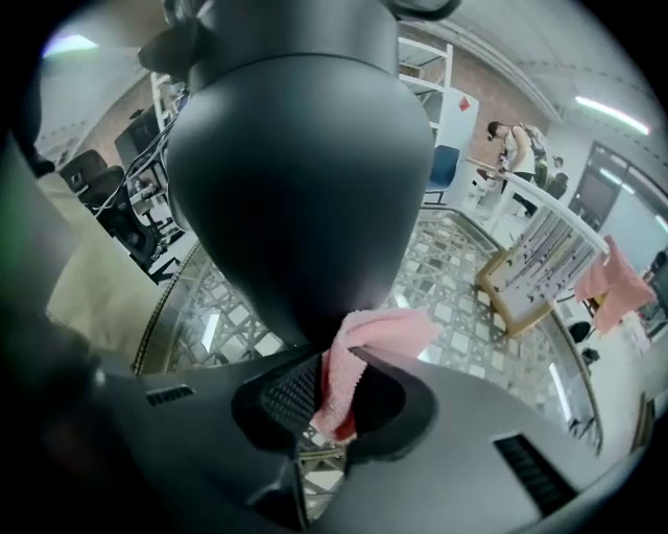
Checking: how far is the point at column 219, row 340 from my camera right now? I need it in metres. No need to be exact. That's 0.15 m.
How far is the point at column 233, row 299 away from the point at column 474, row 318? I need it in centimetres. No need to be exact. They're about 32 cm apart.
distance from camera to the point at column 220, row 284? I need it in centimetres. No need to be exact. That's 20 cm.
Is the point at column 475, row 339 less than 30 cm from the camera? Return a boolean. true
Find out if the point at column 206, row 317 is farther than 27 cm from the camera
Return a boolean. false
